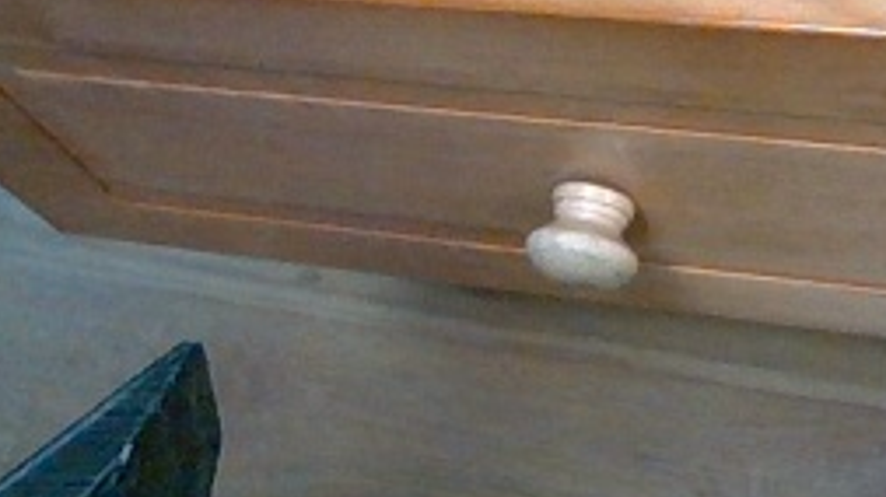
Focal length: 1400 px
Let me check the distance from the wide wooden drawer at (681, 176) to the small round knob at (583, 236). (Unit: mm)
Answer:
Just about 25 millimetres.
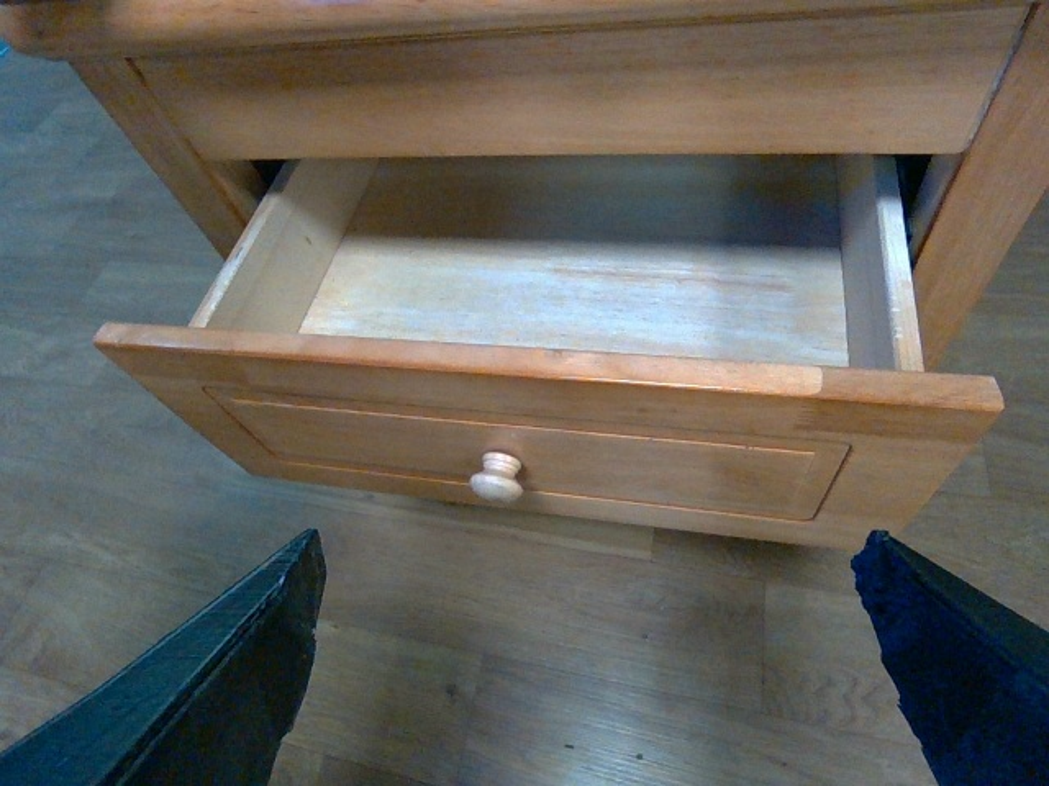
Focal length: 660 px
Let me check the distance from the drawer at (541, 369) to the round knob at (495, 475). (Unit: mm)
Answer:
Just about 73 millimetres.
